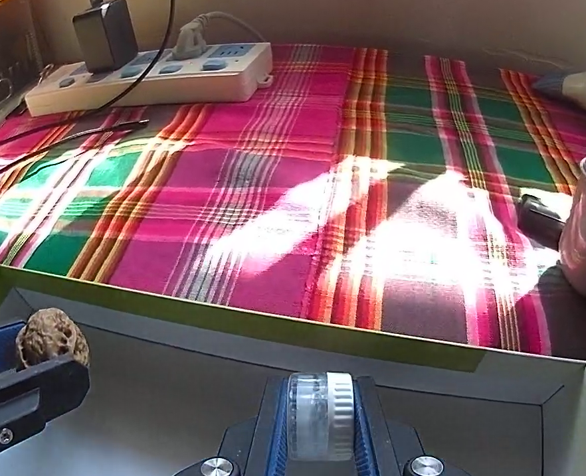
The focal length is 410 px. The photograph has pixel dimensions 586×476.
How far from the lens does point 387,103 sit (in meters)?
0.293

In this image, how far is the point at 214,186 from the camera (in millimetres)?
230

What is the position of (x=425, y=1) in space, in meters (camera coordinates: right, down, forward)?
(0.130, -0.247, 0.353)

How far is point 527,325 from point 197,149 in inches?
8.43

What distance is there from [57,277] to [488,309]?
180 millimetres

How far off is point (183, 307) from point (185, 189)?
11.2 cm

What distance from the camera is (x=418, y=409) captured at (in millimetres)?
131

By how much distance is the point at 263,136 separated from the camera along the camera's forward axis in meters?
0.265

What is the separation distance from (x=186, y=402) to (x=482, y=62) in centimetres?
40.3

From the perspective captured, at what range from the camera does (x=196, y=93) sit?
306mm

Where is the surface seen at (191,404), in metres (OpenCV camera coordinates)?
(-0.038, 0.061, 0.139)

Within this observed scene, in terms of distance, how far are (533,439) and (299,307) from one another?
0.353 feet

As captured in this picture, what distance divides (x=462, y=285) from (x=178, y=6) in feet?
1.434

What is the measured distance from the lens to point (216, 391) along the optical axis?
14.2 centimetres

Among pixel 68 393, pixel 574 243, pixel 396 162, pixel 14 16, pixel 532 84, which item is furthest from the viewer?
pixel 14 16

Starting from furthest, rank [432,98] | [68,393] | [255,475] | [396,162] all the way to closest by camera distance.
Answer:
[432,98] > [396,162] > [68,393] > [255,475]

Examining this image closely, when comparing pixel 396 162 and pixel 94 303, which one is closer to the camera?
pixel 94 303

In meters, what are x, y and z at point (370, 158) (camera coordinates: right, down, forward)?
(0.045, -0.048, 0.238)

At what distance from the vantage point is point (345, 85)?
0.315m

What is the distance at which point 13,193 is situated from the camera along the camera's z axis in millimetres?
257

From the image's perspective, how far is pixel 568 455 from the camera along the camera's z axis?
0.304 ft

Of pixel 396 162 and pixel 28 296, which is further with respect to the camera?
pixel 396 162
